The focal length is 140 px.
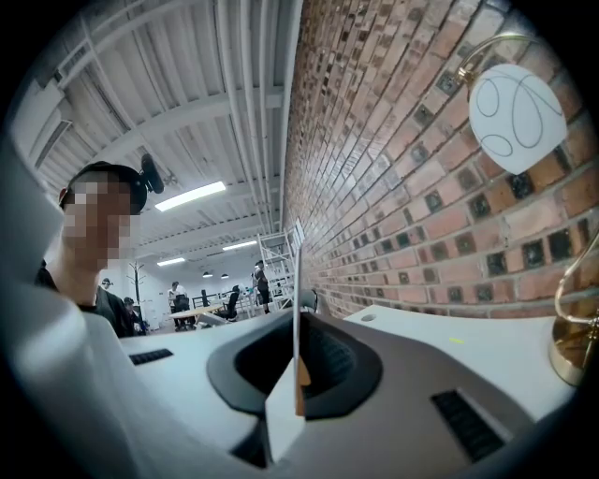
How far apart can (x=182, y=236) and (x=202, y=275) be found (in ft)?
4.735

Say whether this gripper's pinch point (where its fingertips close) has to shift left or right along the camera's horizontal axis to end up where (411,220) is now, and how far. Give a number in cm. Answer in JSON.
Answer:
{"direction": "right", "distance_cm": 33.5}

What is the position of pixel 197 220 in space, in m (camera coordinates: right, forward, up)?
(-2.751, 3.433, 0.495)

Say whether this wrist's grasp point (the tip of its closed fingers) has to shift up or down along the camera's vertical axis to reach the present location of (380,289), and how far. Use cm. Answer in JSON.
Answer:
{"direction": "down", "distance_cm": 16.6}

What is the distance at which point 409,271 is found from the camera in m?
0.380

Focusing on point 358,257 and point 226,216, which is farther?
point 226,216

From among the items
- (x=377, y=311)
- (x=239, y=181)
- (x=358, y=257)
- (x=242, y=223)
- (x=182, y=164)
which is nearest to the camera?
(x=377, y=311)

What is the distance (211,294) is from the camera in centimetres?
408.5

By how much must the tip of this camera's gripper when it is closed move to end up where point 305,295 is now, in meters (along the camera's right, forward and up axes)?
(0.092, 1.376, -0.569)

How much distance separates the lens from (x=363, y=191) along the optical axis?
520 mm

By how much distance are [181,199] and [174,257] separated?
368.7cm

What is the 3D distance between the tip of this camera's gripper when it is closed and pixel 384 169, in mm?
488

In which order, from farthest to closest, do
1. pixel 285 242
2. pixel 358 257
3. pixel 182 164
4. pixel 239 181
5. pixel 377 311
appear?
pixel 285 242, pixel 239 181, pixel 182 164, pixel 358 257, pixel 377 311

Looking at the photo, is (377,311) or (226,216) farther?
(226,216)

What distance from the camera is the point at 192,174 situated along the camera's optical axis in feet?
6.695

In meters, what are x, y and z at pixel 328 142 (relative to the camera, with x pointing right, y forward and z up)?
(0.164, 0.655, 0.503)

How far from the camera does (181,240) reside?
3689 mm

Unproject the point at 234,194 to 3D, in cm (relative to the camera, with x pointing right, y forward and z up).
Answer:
(-125.9, 262.3, 87.9)

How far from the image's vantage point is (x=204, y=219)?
3492 millimetres

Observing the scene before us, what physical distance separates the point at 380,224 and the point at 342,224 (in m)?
0.282

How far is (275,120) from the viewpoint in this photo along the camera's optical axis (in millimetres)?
1605

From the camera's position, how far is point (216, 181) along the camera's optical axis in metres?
1.757

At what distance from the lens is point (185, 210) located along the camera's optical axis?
250.0 centimetres

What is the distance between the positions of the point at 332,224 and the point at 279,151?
2006 mm

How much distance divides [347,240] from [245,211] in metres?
3.638

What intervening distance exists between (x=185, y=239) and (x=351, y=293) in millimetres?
4785

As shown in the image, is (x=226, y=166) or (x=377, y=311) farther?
(x=226, y=166)
